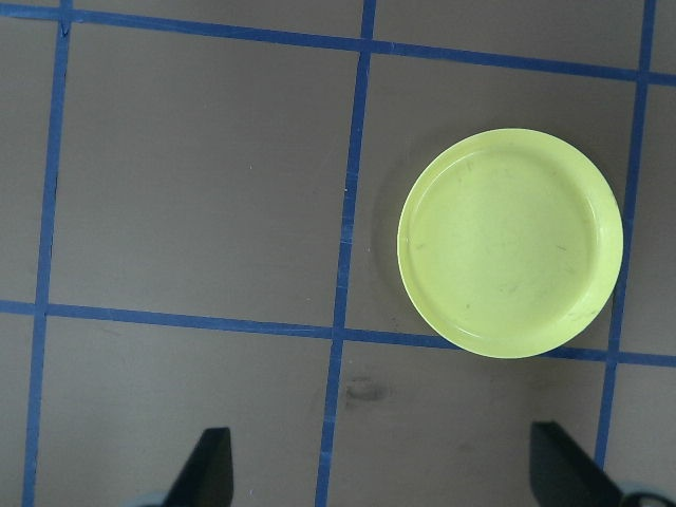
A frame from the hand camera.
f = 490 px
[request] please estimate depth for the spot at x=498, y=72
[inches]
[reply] 15.8 in from the camera.
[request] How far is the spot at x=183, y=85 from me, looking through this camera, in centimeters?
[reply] The camera is 39.1 cm from the spot at x=183, y=85.
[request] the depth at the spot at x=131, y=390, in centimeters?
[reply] It's about 40.3 cm away.
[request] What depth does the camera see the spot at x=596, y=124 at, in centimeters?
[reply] Approximately 40.6 cm.
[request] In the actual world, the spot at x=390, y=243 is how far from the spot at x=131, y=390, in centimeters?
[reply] Looks like 24.6 cm.
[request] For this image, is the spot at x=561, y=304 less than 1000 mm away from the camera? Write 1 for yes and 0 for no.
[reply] 1
